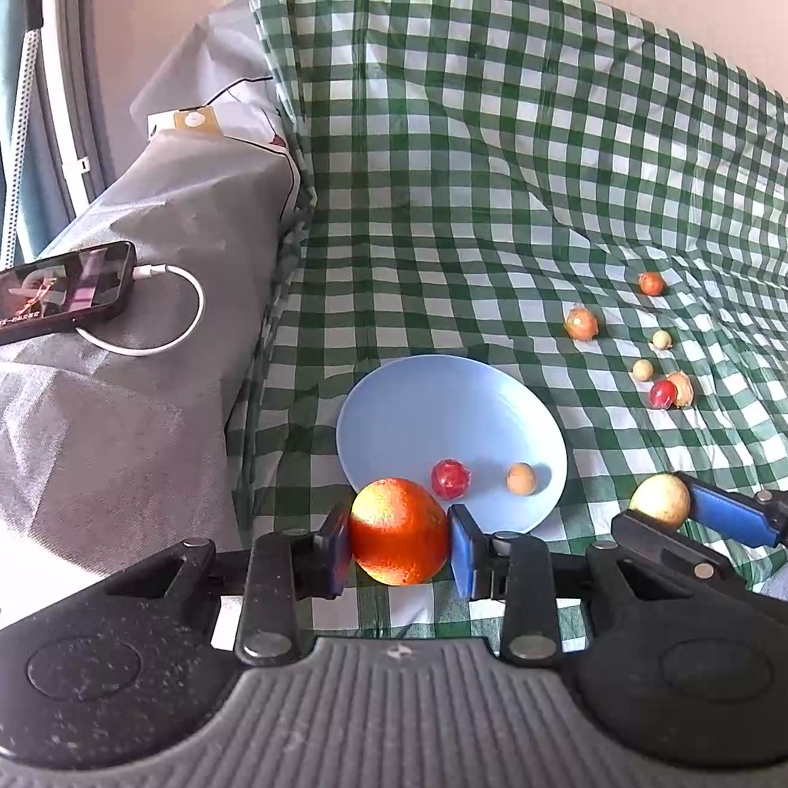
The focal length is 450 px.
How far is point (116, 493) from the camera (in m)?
0.194
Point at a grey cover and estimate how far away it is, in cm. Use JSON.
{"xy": [131, 388], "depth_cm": 22.3}
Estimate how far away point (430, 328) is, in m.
0.498
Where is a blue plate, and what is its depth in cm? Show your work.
Location: (416, 407)
Edges: (343, 402), (567, 473)
Size in pixels = √((567 − 343)² + (473 − 402)²) = 235 px
True size ≈ 20.0 cm
Depth = focal length × true size ÷ size in pixels = 450 × 20.0 ÷ 235 = 38.3 cm
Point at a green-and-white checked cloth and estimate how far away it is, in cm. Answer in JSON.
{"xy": [477, 182], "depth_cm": 61.0}
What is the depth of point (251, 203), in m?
0.400
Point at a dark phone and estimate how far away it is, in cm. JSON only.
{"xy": [40, 297], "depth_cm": 21.4}
